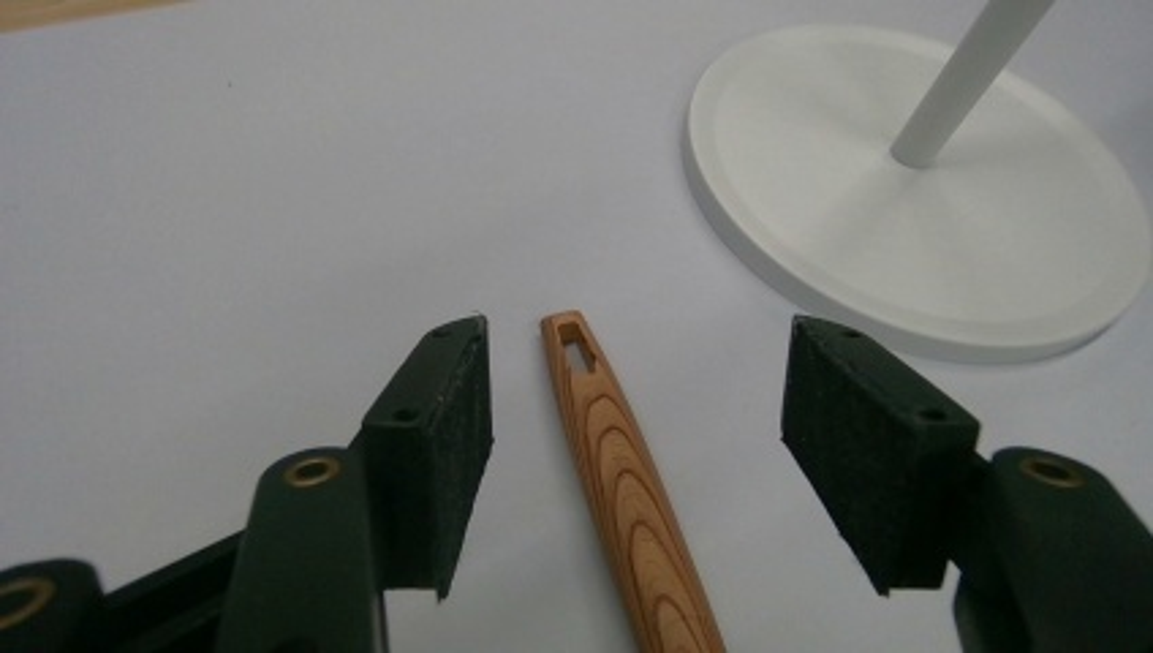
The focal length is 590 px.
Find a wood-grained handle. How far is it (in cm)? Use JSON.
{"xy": [645, 550], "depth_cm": 15.8}
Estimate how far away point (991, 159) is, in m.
0.281
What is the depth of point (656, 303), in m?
0.227
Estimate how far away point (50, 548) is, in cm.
16.5
